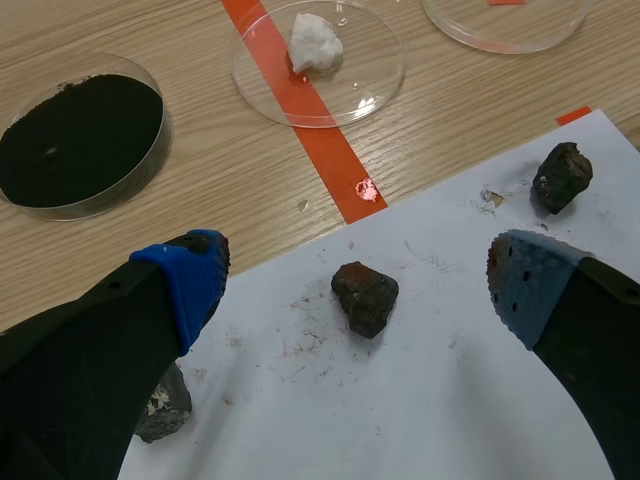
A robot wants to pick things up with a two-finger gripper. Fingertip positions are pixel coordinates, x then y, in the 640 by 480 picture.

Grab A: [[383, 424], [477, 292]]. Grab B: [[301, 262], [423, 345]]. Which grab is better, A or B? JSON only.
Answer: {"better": "B", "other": "misses"}

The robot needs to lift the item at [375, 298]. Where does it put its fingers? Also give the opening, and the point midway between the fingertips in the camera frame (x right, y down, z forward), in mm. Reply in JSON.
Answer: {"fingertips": [[329, 360], [395, 247]], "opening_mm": 53, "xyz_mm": [16, 21, 154]}

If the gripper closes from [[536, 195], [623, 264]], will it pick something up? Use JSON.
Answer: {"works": false, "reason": "finger_hits_object"}

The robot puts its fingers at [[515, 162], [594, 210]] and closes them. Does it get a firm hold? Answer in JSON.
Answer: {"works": true}

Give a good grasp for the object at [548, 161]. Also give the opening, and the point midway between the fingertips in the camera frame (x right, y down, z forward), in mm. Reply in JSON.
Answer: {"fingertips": [[513, 156], [595, 216]], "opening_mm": 42, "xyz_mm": [100, -27, 170]}

